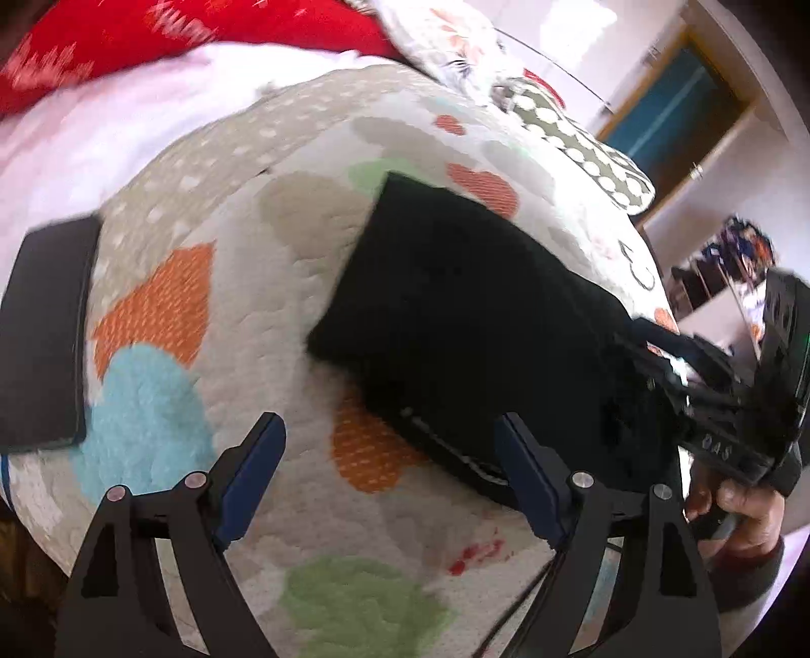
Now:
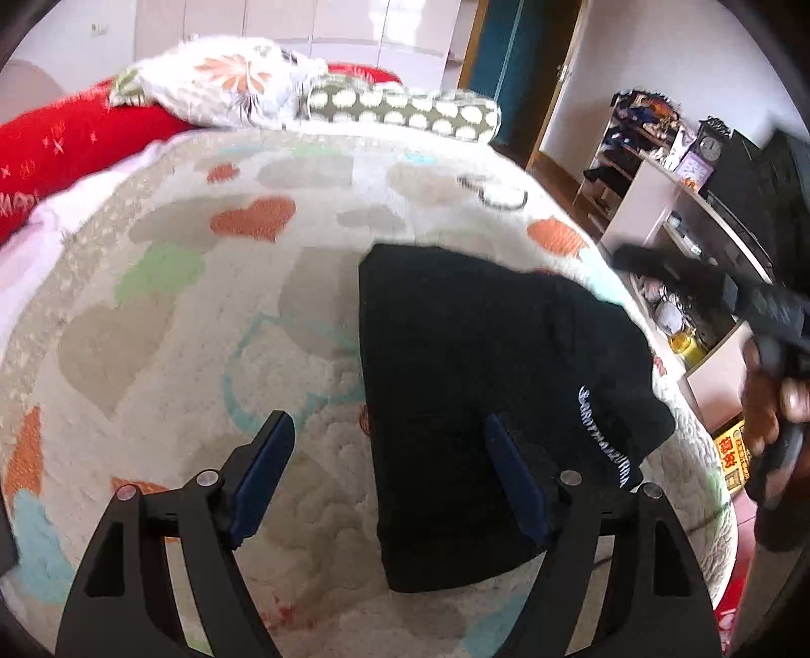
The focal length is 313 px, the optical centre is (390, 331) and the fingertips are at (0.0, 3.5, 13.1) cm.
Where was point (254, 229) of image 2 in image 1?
[488, 198]
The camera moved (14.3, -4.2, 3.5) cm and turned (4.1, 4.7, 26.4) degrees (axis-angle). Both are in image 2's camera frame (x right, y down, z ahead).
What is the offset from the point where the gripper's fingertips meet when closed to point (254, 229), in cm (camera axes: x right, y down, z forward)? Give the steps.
Same point in image 1: (488, 198)
Lens distortion: too large to triangulate
Depth ≈ 26.9 cm
Right of the camera ≈ -13.0 cm
Down from the camera ≈ -9.8 cm
Offset = (right, down, depth) − fingertips = (-13.0, -9.8, 26.9) − (0.0, 3.5, 13.1) = (-13.0, -13.3, 13.8) cm
Between the fingers? no
